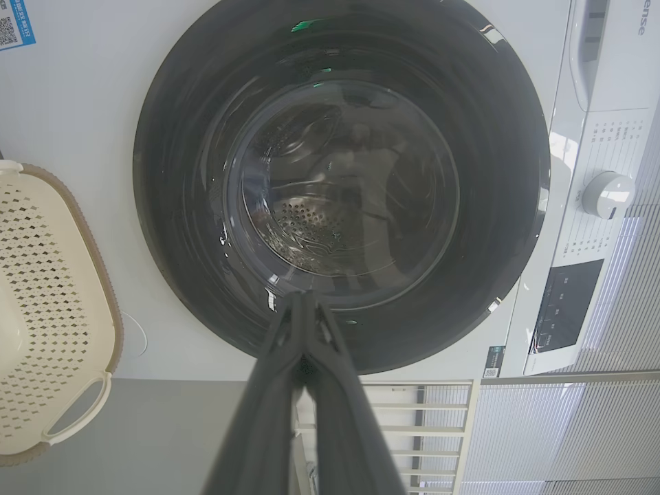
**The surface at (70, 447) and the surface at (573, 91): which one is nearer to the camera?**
The surface at (573, 91)

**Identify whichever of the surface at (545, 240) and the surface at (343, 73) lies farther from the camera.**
The surface at (545, 240)

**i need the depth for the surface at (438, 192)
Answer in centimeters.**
~41 cm

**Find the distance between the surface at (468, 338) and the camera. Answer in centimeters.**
~48 cm

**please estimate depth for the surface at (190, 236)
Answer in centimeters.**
~40 cm

